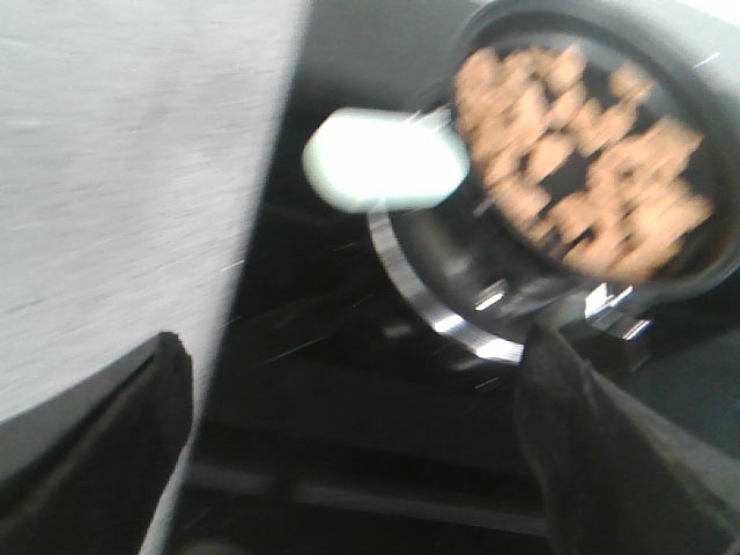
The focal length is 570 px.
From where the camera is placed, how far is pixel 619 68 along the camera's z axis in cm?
31.6

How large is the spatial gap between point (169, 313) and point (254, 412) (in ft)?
0.20

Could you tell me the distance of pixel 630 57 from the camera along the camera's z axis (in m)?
0.31

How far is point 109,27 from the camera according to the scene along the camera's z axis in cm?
31.9

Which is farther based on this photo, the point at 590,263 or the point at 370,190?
the point at 590,263

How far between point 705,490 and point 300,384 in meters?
0.21

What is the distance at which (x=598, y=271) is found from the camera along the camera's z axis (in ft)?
0.79

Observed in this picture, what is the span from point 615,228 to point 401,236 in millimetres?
104

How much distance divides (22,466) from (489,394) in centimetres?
25.3

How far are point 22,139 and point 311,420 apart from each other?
193mm

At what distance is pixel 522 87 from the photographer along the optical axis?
11.55 inches

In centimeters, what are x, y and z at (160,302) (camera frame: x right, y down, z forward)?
(-9.7, 2.3, 26.3)

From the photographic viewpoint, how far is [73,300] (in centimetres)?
25.2

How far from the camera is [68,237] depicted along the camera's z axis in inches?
10.35

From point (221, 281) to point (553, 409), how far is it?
20.4 cm

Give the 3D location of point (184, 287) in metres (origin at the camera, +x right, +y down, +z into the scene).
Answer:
(-0.088, 0.017, 0.270)

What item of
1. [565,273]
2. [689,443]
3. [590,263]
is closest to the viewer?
[689,443]

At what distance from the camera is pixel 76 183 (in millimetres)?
275

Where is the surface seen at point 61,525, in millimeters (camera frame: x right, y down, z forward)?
(-37, 33, 68)

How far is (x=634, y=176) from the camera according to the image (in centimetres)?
28.7

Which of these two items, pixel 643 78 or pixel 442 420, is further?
pixel 643 78

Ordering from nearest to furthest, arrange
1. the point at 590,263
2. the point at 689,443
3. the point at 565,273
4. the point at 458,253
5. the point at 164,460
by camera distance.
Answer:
the point at 689,443
the point at 164,460
the point at 565,273
the point at 590,263
the point at 458,253

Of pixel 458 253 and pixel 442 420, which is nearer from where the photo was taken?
pixel 442 420
